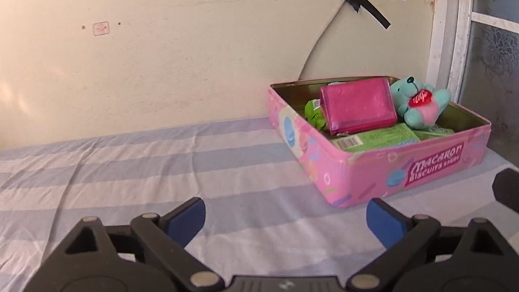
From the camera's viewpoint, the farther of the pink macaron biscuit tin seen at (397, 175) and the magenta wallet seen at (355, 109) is the magenta wallet.
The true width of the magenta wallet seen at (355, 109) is 7.0 cm.
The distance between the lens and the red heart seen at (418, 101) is 37.4 cm.
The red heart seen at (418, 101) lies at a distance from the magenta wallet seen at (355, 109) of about 10.9 cm.
